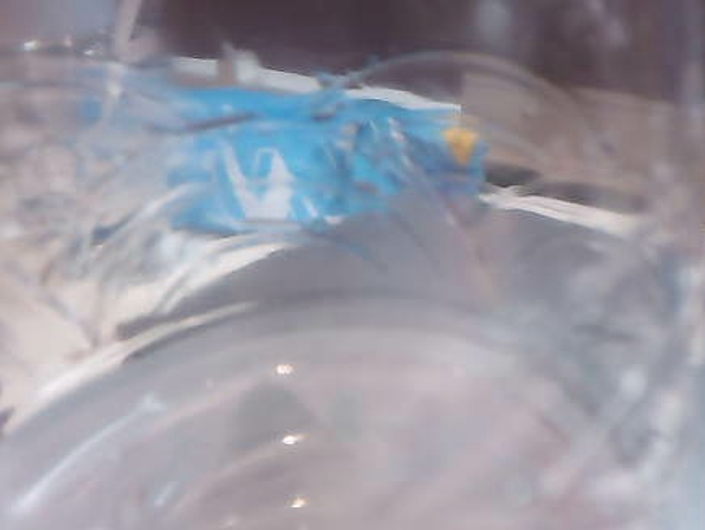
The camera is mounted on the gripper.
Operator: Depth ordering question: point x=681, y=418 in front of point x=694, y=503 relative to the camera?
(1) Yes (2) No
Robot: (2) No
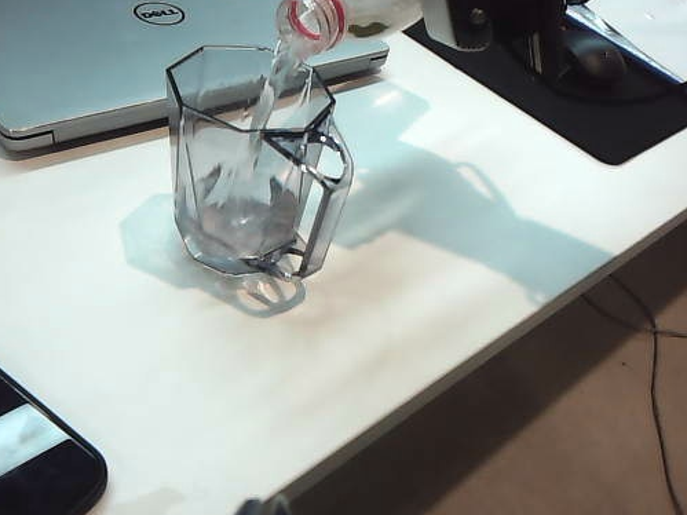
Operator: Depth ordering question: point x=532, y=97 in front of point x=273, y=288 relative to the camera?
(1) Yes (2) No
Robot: (2) No
